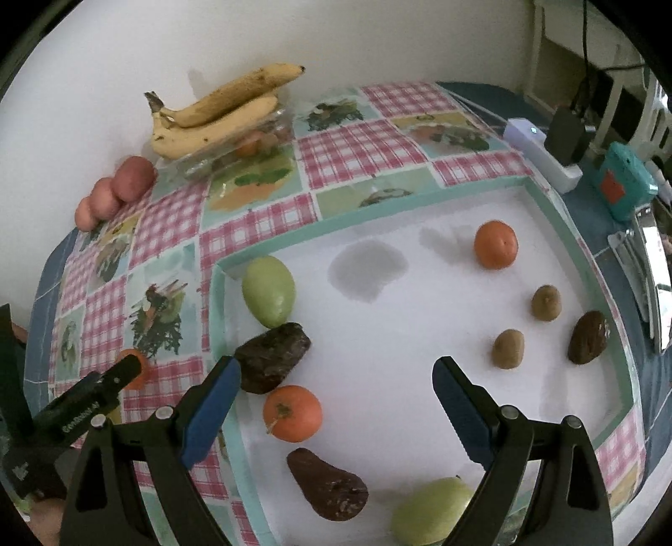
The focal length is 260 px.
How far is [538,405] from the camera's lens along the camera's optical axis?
0.13 metres

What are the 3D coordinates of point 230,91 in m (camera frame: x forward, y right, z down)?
(0.229, -0.129, -0.243)

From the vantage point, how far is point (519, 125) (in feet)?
0.71

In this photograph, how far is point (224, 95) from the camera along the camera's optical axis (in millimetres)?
231

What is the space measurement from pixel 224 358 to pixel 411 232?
16.8 centimetres

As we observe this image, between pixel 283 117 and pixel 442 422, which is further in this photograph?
pixel 283 117

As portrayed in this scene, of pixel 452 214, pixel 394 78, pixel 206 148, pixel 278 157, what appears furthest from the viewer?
pixel 394 78

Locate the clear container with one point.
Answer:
[235, 155]

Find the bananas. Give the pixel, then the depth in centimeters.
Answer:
(219, 113), 25.0 centimeters

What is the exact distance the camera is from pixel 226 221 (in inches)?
9.49

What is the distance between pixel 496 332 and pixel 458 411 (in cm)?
10.6

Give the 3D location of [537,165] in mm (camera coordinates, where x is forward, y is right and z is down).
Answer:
(214, 248, -150)

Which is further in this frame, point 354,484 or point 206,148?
point 206,148

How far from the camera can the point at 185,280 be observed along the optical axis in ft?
0.74

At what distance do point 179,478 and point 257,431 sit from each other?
12.8 cm

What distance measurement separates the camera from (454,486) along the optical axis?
10.0 centimetres

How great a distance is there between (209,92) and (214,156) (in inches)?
7.29

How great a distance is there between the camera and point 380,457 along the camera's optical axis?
139 mm

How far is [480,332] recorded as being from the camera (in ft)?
0.52

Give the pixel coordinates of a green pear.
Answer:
(432,510)
